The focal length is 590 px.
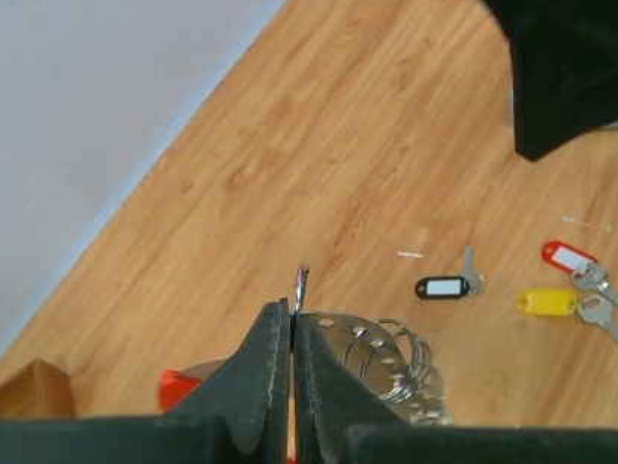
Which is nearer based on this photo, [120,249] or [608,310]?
[608,310]

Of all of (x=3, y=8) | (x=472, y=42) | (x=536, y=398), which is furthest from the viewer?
(x=472, y=42)

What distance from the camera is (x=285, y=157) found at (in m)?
0.71

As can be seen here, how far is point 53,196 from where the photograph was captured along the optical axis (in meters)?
0.72

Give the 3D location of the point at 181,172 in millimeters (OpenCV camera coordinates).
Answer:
(-168, -78, 770)

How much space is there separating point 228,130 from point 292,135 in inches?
4.06

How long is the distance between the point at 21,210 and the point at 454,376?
21.04 inches

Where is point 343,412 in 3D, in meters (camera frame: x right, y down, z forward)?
(0.005, 0.026, 0.083)

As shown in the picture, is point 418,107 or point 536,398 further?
point 418,107

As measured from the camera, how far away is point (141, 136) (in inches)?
31.20

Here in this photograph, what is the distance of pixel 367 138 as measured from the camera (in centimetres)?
67.1

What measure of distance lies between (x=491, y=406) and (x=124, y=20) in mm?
609

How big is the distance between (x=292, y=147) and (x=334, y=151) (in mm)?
60

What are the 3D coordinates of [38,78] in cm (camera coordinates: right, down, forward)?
(-31.2, -17.7, 66.8)

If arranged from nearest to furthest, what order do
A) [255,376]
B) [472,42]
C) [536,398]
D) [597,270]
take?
[255,376] < [536,398] < [597,270] < [472,42]

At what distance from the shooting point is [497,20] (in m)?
0.22

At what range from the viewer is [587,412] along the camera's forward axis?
427 mm

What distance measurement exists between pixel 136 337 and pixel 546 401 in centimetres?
42.1

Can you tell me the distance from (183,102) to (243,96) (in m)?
0.09

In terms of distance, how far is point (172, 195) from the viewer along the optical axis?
0.75m

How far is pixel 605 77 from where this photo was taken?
9.11 inches

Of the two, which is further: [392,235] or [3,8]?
[3,8]

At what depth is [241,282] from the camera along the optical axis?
0.63m
